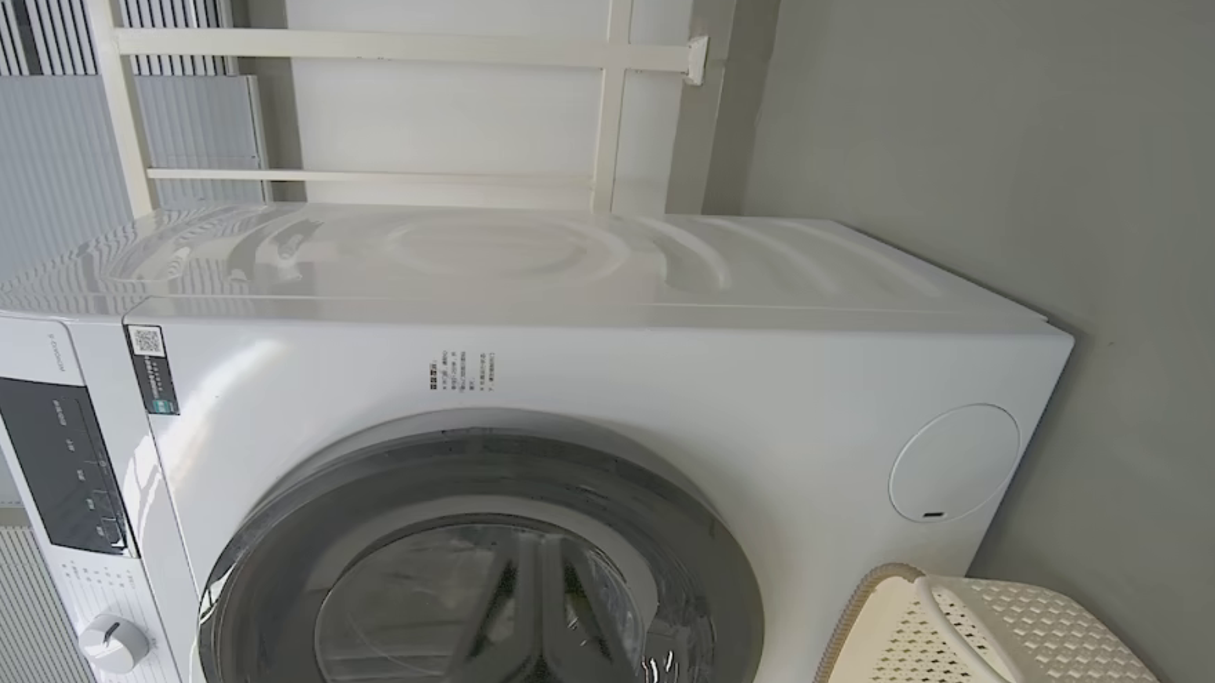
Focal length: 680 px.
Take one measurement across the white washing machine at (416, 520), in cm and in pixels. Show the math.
Real span ≈ 73.8 cm
Edges: (32, 520), (989, 520)
Span in pixels = 989 - 32 = 957 px
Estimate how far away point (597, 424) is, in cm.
47.8
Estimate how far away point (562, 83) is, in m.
1.085
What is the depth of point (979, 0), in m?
0.573
